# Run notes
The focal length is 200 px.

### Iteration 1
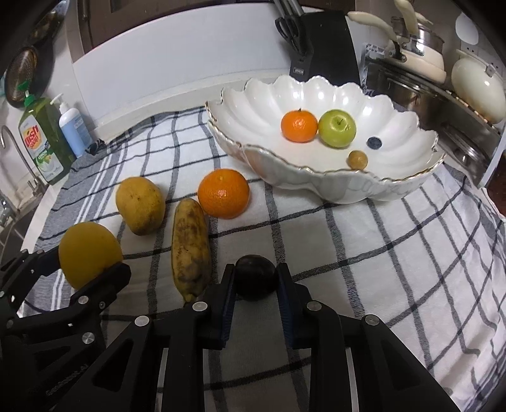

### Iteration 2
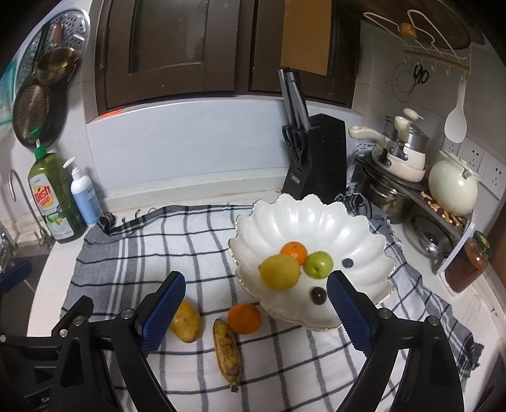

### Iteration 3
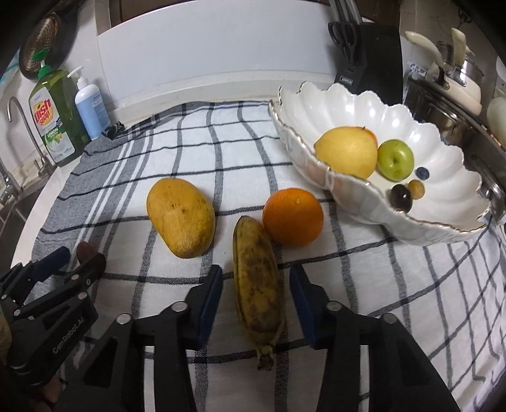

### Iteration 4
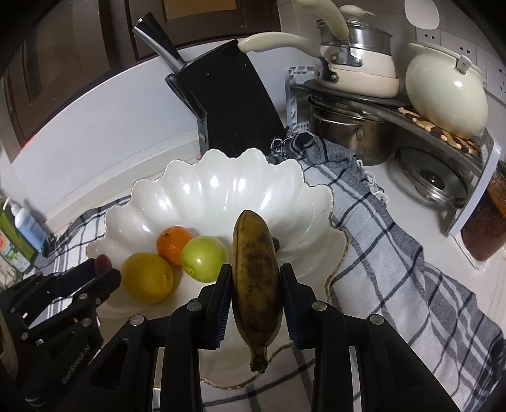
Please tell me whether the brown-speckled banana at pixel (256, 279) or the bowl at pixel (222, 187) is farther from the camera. The bowl
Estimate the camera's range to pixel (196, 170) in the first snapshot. Around 0.23 m
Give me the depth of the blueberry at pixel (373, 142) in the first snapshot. Around 0.22 m
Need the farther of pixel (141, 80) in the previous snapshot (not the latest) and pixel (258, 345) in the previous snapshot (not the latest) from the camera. Pixel (141, 80) in the previous snapshot (not the latest)
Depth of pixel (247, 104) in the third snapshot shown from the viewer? Around 0.32 m
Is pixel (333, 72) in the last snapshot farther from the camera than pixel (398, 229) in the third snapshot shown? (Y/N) Y
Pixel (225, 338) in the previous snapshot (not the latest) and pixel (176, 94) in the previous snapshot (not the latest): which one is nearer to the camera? Pixel (225, 338) in the previous snapshot (not the latest)
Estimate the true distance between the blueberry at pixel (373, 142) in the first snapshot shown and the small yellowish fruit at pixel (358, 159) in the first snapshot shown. Around 0.07 m
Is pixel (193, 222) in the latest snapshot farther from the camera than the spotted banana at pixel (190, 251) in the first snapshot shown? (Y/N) Y
